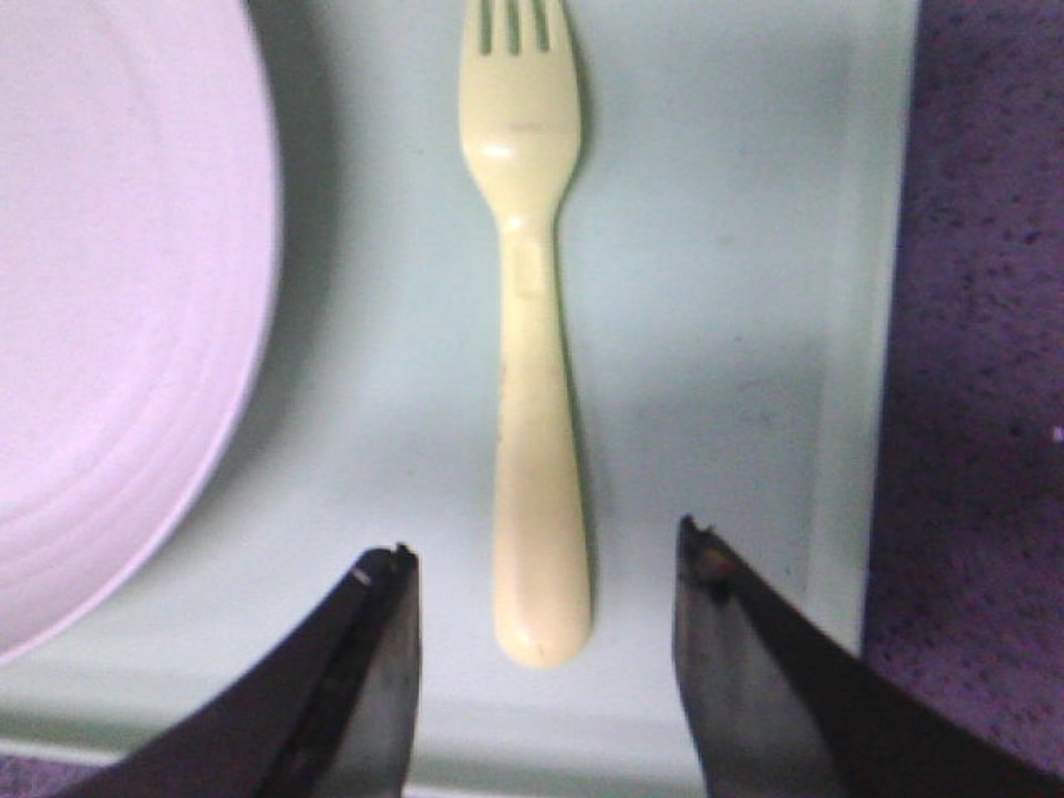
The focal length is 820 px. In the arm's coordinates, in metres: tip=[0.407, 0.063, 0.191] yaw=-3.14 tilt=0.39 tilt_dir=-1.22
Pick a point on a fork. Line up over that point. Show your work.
Fork: at (532, 333)
Spot straight below the gripper: (587, 523)
Error right in the image ≈ -0.011 m
Error up in the image ≈ 0.043 m
Image right, in the arm's axes = (cos(yaw), sin(yaw)) = (cos(-3.14), sin(-3.14)) = (-1.000, -0.002)
Image up, in the arm's axes = (-sin(yaw), cos(yaw)) = (0.002, -1.000)
Move = error right × image right + error up × image up = -0.011 × (-1.000, -0.002) + 0.043 × (0.002, -1.000) = (0.011, -0.043) m
Goal = tip + move = (0.407, 0.063) + (0.011, -0.043) = (0.418, 0.020) m
Distance to move = √(0.011² + (-0.043)²) = 0.044 m
Already lined up (within 0.02 m)? 0.044 ≥ 0.02, so no
